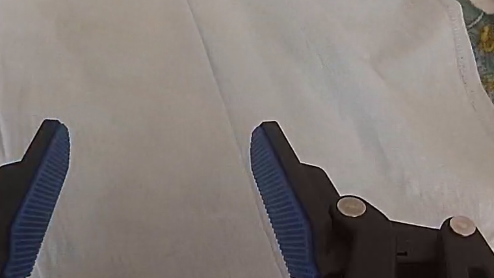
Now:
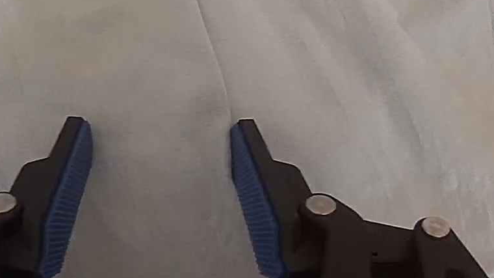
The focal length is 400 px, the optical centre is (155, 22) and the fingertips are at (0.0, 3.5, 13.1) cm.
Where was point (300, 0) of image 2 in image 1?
[287, 47]
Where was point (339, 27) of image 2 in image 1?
[318, 68]
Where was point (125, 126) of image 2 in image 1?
[149, 150]
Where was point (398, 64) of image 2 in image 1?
[367, 95]
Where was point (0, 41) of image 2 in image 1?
[54, 84]
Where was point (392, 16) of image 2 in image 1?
[364, 56]
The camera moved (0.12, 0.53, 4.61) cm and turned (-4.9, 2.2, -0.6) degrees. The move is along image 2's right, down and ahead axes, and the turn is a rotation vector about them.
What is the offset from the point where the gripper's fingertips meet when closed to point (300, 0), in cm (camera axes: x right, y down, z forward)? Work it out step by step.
Match in image 1: (287, 47)
Lens distortion: small
Without the rotation = (287, 47) rotated by (4.9, -2.2, 0.6) degrees = (270, 14)
Parallax in x = 270 - 300 = -30 px
Pixels from centre = 270 - 155 = 115 px
Depth = (focal length × move right - pixels from centre × move ahead) / parallax = (400 × 0.12 - 115 × 4.61) / (-30) = (48 - 530.15) / (-30) = -482.15 / (-30) = 16.1 cm
Right of the camera ≈ 6.1 cm
Down from the camera ≈ -0.9 cm
From the fingertips = (right, down, depth) - fingertips = (6.1, -0.9, 16.1) - (0.0, 3.5, 13.1) = (6.1, -4.4, 3.0) cm
Between the fingers? no
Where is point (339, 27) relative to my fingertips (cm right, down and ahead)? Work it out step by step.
Match in image 1: (318, 68)
Lens distortion: noticeable, but triangulation still works here
Without the rotation = (318, 68) rotated by (4.9, -2.2, 0.6) degrees = (299, 35)
Parallax in x = 299 - 339 = -40 px
Pixels from centre = 299 - 155 = 144 px
Depth = (focal length × move right - pixels from centre × move ahead) / parallax = (400 × 0.12 - 144 × 4.61) / (-40) = (48 - 663.84) / (-40) = -615.84 / (-40) = 15.4 cm
Right of the camera ≈ 7.7 cm
Down from the camera ≈ 0.2 cm
From the fingertips = (right, down, depth) - fingertips = (7.7, 0.2, 15.4) - (0.0, 3.5, 13.1) = (7.7, -3.3, 2.3) cm
Between the fingers? no
